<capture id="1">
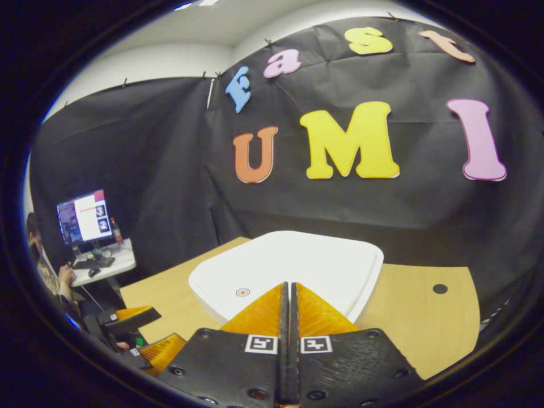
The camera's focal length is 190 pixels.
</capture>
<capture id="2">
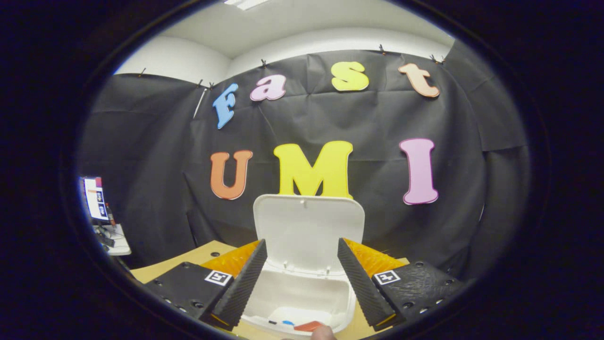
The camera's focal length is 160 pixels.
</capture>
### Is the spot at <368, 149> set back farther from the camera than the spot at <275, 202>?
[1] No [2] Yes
2

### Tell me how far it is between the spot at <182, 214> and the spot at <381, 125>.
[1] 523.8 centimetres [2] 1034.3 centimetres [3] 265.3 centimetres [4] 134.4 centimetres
4

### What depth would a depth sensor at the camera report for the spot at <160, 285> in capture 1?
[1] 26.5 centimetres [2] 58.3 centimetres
2

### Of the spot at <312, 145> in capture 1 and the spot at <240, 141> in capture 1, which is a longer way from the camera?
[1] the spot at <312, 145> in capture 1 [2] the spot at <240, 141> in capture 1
2

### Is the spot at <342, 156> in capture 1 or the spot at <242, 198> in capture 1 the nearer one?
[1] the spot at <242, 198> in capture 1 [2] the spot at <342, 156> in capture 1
2

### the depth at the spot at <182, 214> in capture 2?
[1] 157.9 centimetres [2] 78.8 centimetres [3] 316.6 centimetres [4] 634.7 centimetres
2

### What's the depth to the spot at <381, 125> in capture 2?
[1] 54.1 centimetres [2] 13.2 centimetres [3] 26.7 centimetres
1

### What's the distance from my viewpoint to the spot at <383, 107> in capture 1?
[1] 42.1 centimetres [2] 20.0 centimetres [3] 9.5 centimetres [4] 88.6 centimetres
1

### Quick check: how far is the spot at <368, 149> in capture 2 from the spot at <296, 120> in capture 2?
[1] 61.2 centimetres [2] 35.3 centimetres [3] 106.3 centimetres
2

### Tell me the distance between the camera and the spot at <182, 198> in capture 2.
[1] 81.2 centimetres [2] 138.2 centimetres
1

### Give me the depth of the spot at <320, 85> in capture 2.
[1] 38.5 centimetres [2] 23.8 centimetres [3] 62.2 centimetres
3

